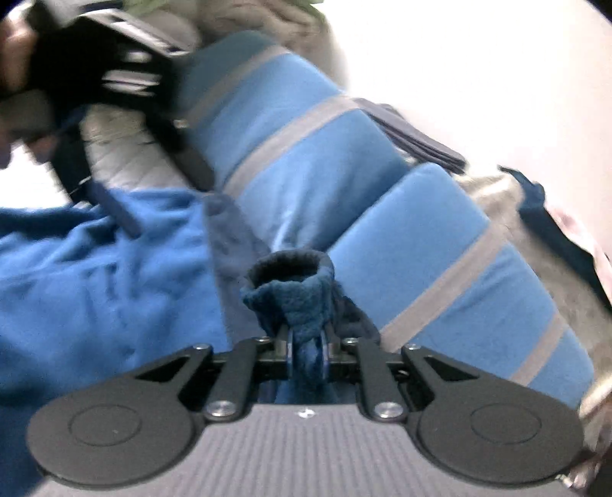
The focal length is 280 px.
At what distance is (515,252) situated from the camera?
0.391m

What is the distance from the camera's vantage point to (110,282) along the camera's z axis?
23.2cm

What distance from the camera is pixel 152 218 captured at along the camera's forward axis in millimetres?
308

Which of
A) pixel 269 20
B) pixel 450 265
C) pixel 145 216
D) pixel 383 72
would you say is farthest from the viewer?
pixel 383 72

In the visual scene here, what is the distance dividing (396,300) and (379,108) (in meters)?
0.452

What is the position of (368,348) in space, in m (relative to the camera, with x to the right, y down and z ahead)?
(0.022, 0.030, 0.092)

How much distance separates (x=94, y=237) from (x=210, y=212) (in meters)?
0.168

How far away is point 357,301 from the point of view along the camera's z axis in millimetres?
444

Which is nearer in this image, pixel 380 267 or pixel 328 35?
pixel 380 267

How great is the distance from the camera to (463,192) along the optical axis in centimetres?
43.5

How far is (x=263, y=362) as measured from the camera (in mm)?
90

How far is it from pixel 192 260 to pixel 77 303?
14.9 centimetres

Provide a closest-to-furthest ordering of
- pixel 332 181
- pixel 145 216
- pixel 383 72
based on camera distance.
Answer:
pixel 145 216 < pixel 332 181 < pixel 383 72

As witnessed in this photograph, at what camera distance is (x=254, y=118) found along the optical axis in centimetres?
49.2

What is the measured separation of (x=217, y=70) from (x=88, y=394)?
0.660 meters

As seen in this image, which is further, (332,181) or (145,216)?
(332,181)

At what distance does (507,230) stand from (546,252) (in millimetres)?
112

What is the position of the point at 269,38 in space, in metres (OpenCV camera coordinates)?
(-0.086, -0.539, 0.530)

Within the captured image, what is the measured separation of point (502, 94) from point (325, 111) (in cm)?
52.2

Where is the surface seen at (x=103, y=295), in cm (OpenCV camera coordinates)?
(-19.0, 3.3, 21.7)

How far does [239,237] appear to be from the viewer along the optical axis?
0.393 m

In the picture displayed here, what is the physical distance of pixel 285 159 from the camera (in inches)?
18.81

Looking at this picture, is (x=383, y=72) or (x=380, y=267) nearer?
(x=380, y=267)
